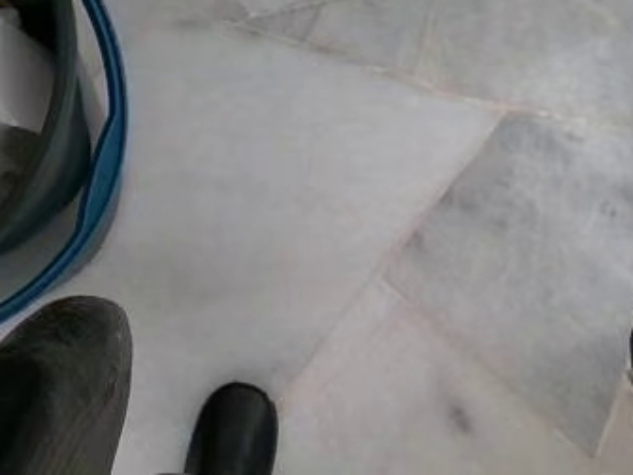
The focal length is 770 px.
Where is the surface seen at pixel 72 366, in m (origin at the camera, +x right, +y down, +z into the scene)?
(-0.025, 0.014, 0.077)

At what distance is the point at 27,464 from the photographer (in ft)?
0.205

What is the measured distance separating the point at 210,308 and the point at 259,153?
13.6cm

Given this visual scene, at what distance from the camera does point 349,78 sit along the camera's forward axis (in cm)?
65.3

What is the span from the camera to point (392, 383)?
2.066 feet

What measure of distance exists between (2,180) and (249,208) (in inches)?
7.76

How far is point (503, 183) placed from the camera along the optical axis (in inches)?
25.73

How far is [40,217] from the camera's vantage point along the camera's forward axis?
1.455 ft

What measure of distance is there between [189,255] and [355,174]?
0.155 m

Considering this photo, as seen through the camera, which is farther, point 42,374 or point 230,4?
point 230,4

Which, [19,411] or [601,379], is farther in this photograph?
[601,379]

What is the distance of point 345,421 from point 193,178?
239 millimetres

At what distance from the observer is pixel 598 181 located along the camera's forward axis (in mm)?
660

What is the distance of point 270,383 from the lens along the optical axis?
24.59 inches

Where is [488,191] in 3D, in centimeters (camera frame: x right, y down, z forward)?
(14.5, -3.8, 65.2)

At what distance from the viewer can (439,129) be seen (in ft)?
2.148
